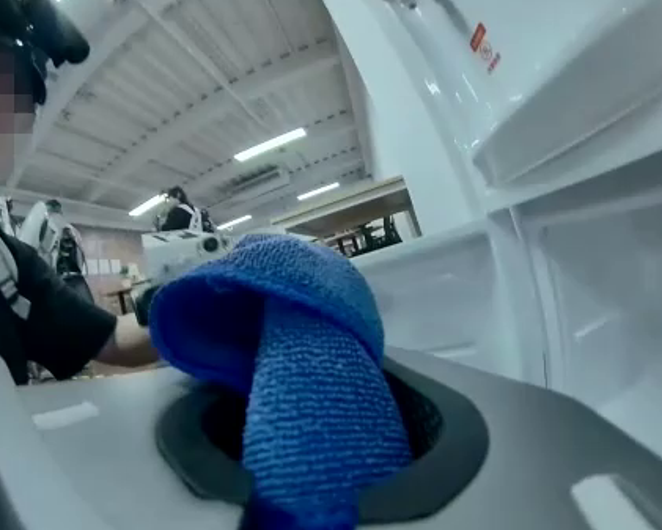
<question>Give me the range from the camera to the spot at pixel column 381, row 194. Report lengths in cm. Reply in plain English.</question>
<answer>The camera is separated from the spot at pixel column 381, row 194 by 132.0 centimeters.</answer>
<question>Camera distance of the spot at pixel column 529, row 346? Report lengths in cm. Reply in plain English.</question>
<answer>Looking through the camera, the spot at pixel column 529, row 346 is about 24.9 centimeters away.</answer>
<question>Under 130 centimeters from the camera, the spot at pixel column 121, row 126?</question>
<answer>No</answer>
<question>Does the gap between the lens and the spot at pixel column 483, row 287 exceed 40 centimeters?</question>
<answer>No</answer>
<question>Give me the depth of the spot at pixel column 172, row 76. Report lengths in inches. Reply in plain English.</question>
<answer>The spot at pixel column 172, row 76 is at a depth of 73.5 inches.</answer>
